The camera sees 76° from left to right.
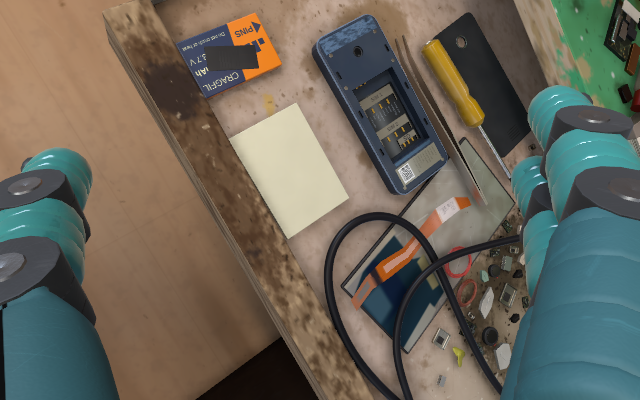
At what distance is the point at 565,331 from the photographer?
1.97 inches

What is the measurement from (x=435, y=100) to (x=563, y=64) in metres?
0.08

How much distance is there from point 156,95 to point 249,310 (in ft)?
3.11

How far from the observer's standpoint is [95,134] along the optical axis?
0.97 meters

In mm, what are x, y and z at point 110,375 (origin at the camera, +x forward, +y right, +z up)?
(67, -34, -29)

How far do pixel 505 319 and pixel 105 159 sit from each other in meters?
0.95

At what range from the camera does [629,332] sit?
0.05 meters

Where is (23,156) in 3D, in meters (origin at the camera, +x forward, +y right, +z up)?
(0.912, -0.660, 0.097)

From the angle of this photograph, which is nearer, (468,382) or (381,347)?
(381,347)

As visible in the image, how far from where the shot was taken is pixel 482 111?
0.30 metres

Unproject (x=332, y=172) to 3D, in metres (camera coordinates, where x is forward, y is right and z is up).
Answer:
(0.264, 0.008, 0.018)

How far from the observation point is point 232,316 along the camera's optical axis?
1.08 m

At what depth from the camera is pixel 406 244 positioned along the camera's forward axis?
0.28m

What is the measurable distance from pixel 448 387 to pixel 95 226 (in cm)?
91.2

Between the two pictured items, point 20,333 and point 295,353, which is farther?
point 295,353

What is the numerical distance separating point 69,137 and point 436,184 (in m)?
0.94

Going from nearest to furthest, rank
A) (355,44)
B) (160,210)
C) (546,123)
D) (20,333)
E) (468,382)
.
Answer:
(20,333), (546,123), (355,44), (468,382), (160,210)

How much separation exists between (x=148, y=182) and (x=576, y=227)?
1.05 metres

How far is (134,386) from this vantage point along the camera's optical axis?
981mm

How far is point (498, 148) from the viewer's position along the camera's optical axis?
1.055 feet

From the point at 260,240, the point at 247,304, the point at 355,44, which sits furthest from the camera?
the point at 247,304

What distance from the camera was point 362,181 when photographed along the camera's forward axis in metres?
0.28
